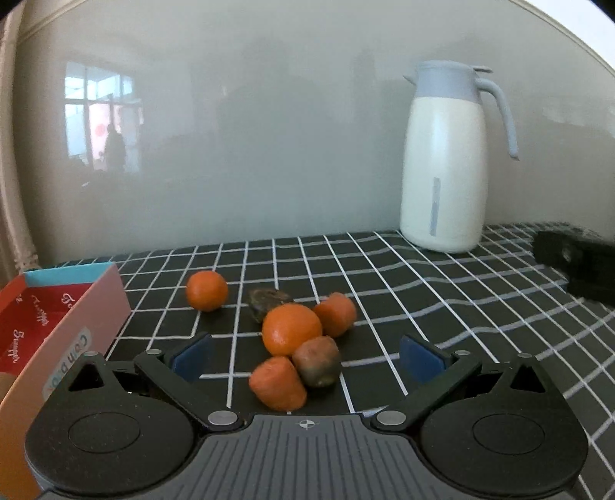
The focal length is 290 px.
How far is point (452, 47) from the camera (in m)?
0.349
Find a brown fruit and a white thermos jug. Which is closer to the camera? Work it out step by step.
Brown fruit: pixel (317, 366), depth ≈ 17.0 cm
White thermos jug: pixel (446, 162), depth ≈ 31.5 cm
Comparison: 17.0 < 31.5
Closer to the camera: brown fruit
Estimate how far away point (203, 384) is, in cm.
18.2
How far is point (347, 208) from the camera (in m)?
0.452
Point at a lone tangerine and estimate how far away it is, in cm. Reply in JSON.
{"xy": [206, 290], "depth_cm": 24.8}
